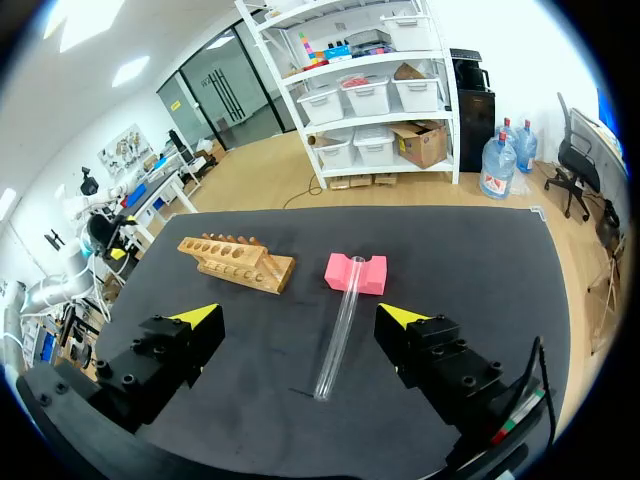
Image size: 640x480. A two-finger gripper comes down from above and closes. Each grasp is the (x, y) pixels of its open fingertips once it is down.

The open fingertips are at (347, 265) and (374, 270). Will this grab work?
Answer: No

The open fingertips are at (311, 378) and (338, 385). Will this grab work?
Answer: No

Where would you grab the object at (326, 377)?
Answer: [[326, 286], [385, 299]]

